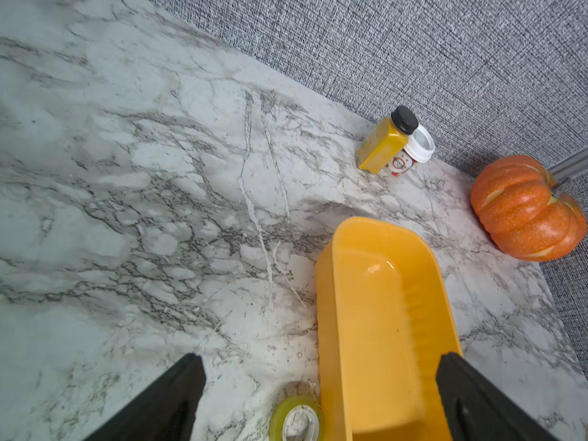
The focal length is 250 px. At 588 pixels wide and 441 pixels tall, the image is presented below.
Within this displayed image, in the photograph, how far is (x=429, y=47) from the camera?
41.5 centimetres

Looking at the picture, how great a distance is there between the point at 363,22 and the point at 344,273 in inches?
14.82

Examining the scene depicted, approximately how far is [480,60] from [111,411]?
0.656m

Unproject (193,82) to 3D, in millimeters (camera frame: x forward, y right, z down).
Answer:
(341, -130, -169)

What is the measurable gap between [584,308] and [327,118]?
69.9 cm

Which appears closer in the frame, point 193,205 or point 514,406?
point 514,406

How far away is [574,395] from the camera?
1.334 feet

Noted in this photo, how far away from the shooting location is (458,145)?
1.855ft

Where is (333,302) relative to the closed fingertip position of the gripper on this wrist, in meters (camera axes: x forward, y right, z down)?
(0.128, 0.028, 0.018)

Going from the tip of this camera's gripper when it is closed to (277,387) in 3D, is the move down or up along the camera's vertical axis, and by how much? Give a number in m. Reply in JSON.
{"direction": "down", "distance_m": 0.093}

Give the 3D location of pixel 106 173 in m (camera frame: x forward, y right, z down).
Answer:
(0.250, -0.174, -0.041)

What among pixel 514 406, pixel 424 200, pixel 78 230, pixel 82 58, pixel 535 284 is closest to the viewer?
pixel 514 406

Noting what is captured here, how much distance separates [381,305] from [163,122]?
0.332m

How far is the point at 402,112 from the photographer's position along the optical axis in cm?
34.0

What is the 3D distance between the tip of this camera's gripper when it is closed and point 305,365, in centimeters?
17.5

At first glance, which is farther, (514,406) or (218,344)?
(218,344)

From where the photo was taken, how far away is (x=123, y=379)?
19.3cm

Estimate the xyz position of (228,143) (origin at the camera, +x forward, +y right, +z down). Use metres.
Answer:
(0.322, -0.081, -0.090)

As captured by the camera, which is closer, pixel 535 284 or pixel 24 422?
pixel 24 422

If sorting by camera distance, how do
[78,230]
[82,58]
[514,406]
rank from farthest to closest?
1. [82,58]
2. [78,230]
3. [514,406]

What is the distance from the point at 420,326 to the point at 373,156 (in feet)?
0.782

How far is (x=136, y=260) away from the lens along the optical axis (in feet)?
0.751

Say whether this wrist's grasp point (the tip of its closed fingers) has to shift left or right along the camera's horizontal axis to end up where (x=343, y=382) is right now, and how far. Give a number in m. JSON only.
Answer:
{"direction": "right", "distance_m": 0.031}

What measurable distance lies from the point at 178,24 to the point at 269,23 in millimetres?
135

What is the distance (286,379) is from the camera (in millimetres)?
235

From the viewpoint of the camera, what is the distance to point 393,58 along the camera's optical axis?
432 mm

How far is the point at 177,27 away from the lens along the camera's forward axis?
1.223 feet
